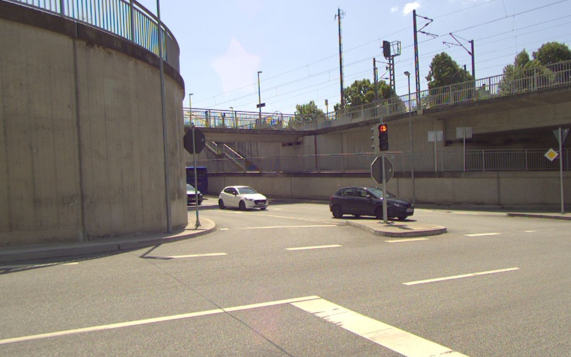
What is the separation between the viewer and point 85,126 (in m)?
10.2

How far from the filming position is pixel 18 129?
347 inches

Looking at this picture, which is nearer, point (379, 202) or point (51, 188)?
point (51, 188)

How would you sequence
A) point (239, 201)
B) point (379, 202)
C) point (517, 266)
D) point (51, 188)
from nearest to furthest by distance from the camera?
point (517, 266) < point (51, 188) < point (379, 202) < point (239, 201)

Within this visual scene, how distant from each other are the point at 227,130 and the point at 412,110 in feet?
44.1

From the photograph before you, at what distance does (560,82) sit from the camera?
23269 mm

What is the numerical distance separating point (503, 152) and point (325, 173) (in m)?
13.0

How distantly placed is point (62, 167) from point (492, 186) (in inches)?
988

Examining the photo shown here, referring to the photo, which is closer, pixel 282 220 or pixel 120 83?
pixel 120 83

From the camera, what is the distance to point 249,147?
4681 cm

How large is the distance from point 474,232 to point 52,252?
35.8ft

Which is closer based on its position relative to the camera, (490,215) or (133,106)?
(133,106)

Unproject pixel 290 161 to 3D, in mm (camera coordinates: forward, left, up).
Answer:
(39218, -375, 1495)

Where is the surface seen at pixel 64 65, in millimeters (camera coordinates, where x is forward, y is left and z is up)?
(9788, 5044, 2481)

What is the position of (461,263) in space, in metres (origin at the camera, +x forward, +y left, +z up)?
(8.10, -3.20, -1.49)

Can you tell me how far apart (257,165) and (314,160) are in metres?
5.37

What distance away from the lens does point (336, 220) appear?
56.2ft

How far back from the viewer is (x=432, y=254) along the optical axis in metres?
8.95

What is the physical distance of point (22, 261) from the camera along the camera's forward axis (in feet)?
24.3

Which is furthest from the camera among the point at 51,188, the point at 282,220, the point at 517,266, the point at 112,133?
the point at 282,220

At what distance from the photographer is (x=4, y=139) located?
28.1 feet

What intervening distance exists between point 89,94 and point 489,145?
3028 cm

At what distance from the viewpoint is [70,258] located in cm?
780
